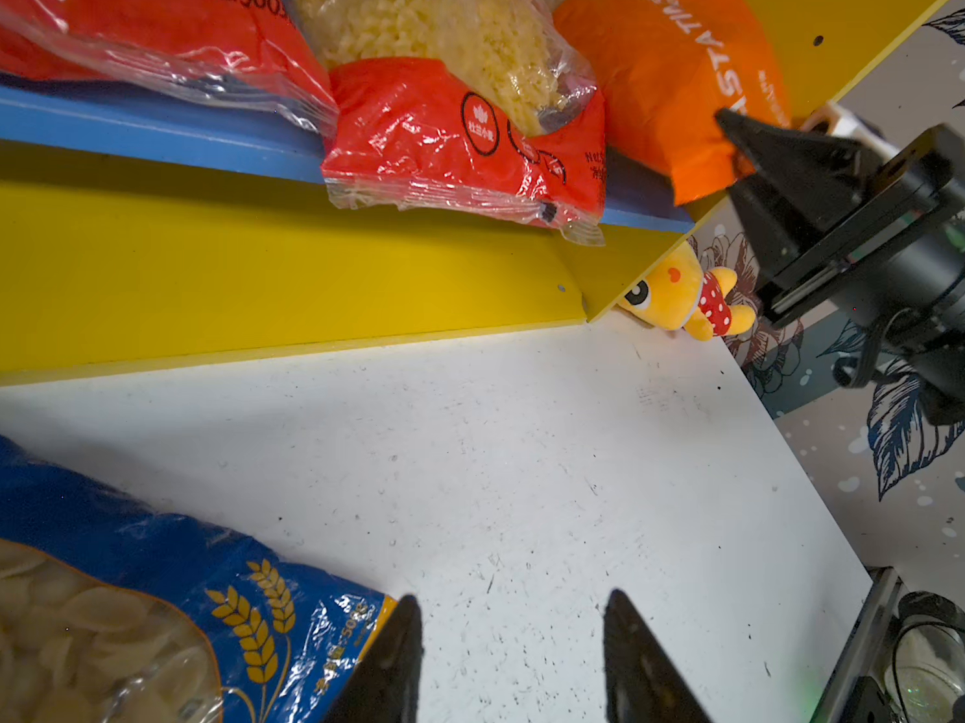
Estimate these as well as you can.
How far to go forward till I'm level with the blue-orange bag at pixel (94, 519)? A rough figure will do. 0.06 meters
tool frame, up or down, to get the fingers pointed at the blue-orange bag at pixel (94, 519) down
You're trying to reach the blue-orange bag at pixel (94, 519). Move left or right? left
